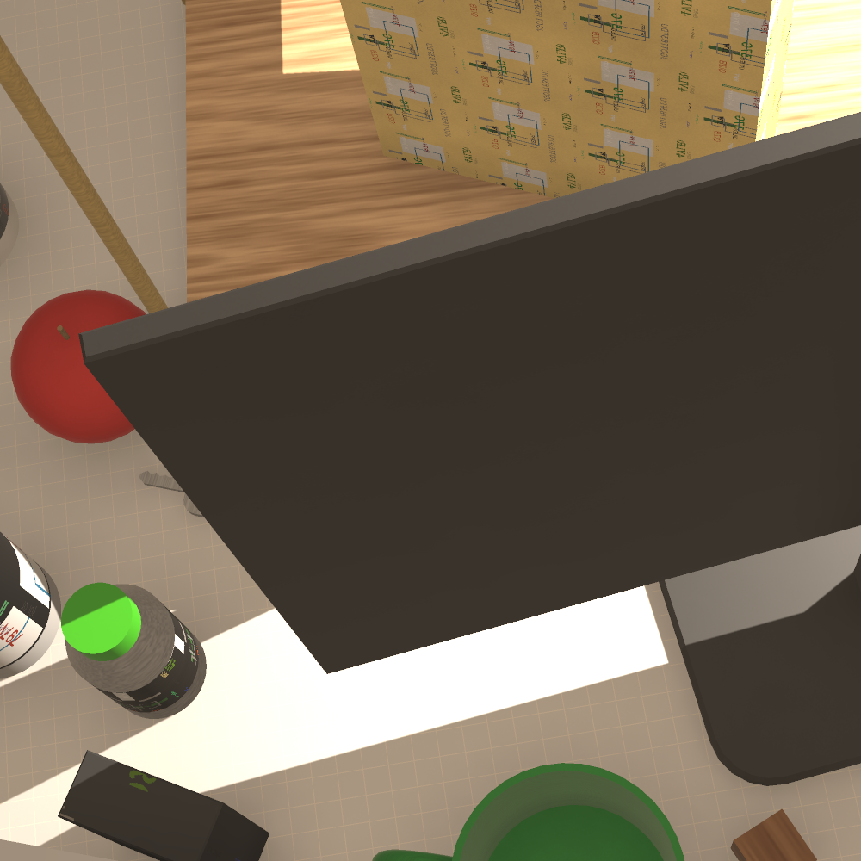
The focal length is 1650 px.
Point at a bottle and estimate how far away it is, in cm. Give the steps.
Position in the image: (133, 649)
Edges: (94, 687), (168, 610)
Span in pixels = sqrt((168 - 94)^2 + (687 - 610)^2) = 107 px
Actual span ≈ 4.4 cm
Distance = focal length * actual span / span in pixels = 1650 * 4.4 / 107 = 67.9 cm
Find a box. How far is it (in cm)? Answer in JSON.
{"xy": [157, 815], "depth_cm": 64.9}
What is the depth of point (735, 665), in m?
0.721
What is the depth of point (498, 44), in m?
0.705
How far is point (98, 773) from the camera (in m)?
0.658
